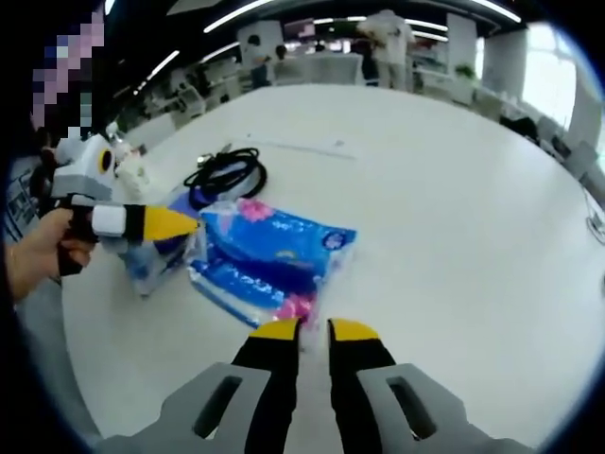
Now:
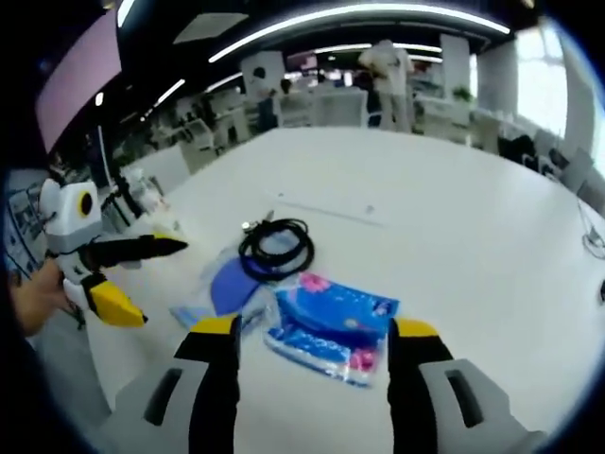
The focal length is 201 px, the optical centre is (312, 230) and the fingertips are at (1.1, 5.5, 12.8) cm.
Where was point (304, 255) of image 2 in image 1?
[254, 182]
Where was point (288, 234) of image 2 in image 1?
[241, 164]
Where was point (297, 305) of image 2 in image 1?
[226, 232]
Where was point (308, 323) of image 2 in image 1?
[230, 252]
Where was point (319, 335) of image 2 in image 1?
[244, 269]
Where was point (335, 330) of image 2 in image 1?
[260, 261]
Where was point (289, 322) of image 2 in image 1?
[218, 254]
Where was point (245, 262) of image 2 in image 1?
[192, 194]
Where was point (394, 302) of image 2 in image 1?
[350, 232]
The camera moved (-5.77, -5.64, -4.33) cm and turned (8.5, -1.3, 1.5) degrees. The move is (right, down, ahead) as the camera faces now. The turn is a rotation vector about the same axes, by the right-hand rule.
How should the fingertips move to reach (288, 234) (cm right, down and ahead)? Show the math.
Match in image 1: (241, 164)
Lens distortion: too large to triangulate
Depth ≈ 31.0 cm
Right of the camera = (x - centre x) · depth / focal length = (288 - 312) · 31.0 / 201 = -3.7 cm
Down from the camera = (y - centre y) · depth / focal length = (234 - 230) · 31.0 / 201 = 0.6 cm
Offset = (right, down, depth) - fingertips = (-3.7, 0.6, 31.0) - (1.1, 5.5, 12.8) = (-4.8, -4.9, 18.2) cm
Is that point where the fingertips would close? no
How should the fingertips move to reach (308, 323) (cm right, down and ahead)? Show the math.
Match in image 1: (230, 252)
Lens distortion: small
With the camera's turn undone = (230, 252) rotated by (-8.5, 1.3, -1.5) degrees = (234, 285)
Shift in x = 234 - 308 = -74 px
Pixels from centre = 234 - 312 = -78 px
Depth = (focal length · move right - pixels from centre · move ahead) / shift = (201 · (-5.77) - (-78) · (-4.33)) / (-74) = (-1159.77 - 337.74) / (-74) = -1497.51 / (-74) = 20.2 cm
Right of the camera ≈ -0.4 cm
Down from the camera ≈ 10.1 cm
Offset = (right, down, depth) - fingertips = (-0.4, 10.1, 20.2) - (1.1, 5.5, 12.8) = (-1.5, 4.6, 7.4) cm
Is that point where the fingertips would close? no
